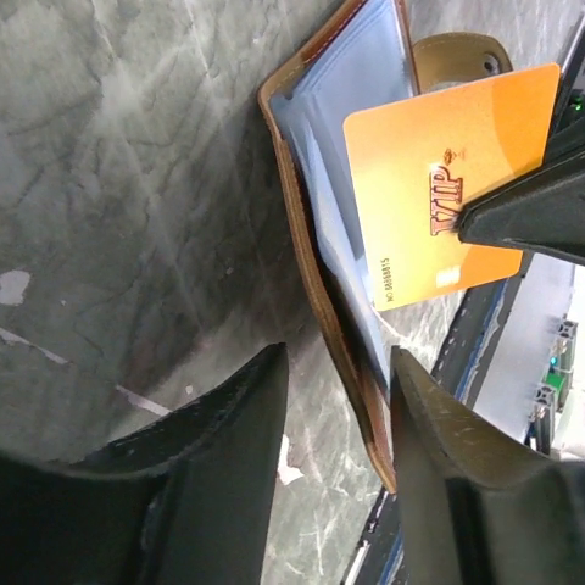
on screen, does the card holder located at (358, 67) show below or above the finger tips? In the image, the card holder located at (358, 67) is above the finger tips.
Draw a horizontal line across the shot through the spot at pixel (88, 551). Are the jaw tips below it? Nope.
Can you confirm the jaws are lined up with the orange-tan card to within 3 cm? Nope.
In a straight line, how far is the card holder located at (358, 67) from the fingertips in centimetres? 9.2 cm from the fingertips.
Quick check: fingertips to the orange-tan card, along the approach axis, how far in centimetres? Roughly 3.6 cm ahead of the tips.
